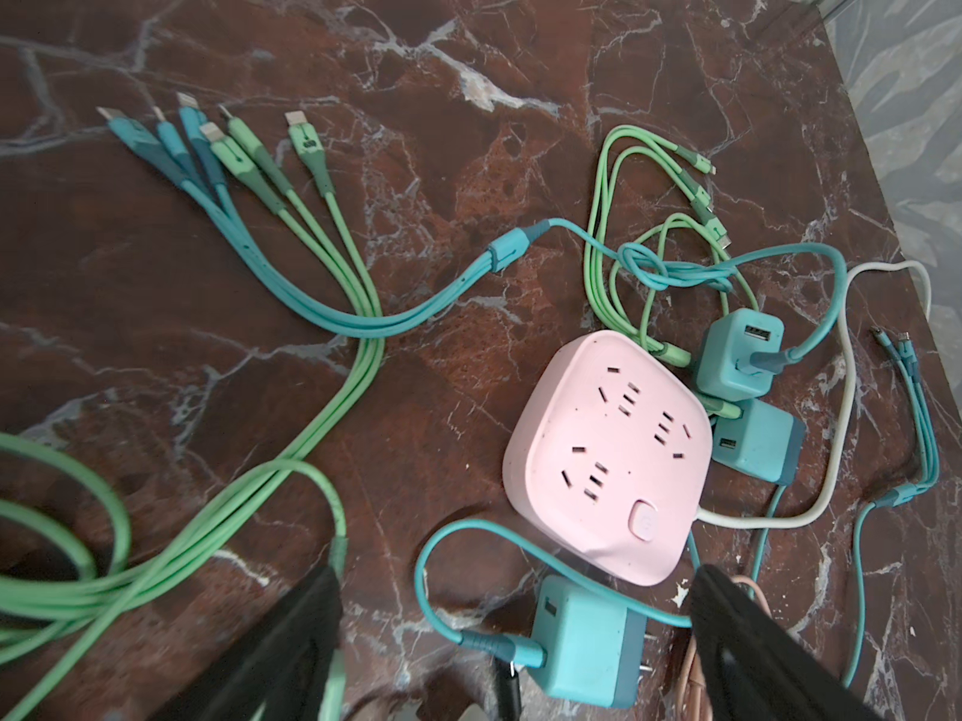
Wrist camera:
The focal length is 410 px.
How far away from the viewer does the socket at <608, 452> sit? I'd estimate 7.5 in.
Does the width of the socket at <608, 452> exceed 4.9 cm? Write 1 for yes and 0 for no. 1
